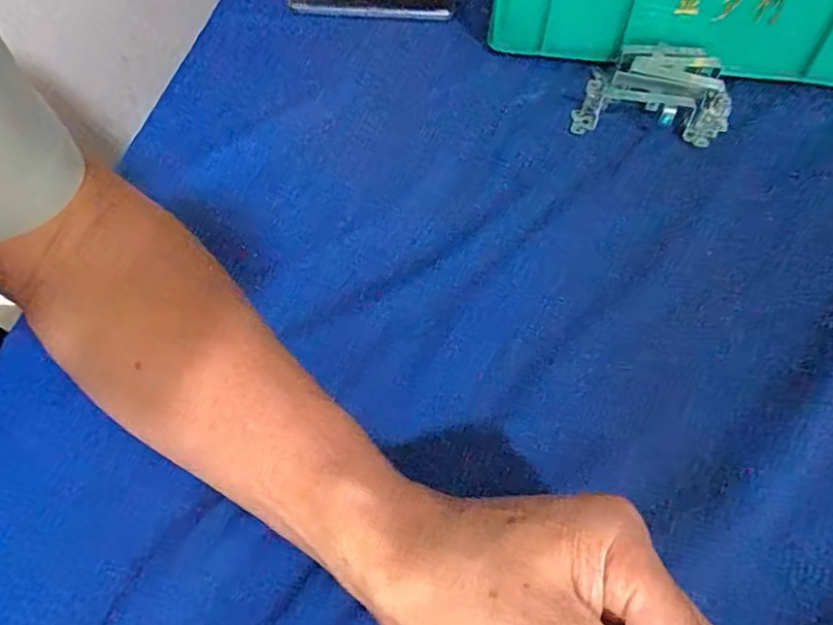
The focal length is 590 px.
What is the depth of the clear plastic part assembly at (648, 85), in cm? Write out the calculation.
Edge pixels: (585, 85), (732, 101)
Physical span ≈ 12.0 cm
Apparent span = √((732 − 585)² + (101 − 85)²) = 148 px
Distance from the camera = focal length × physical span / apparent span = 590 × 12.0 / 148 = 47.8 cm
